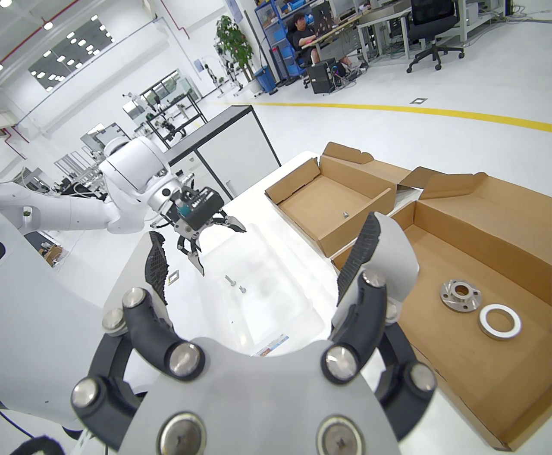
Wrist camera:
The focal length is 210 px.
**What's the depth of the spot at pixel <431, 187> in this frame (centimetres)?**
about 41.5 cm

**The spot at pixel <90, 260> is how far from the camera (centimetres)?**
about 315.2 cm

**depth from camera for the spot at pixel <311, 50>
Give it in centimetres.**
about 344.3 cm

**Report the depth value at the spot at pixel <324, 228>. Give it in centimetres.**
about 55.6 cm

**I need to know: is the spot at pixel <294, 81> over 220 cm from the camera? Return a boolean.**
true

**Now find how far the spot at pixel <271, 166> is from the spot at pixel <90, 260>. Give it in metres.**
about 3.469 m

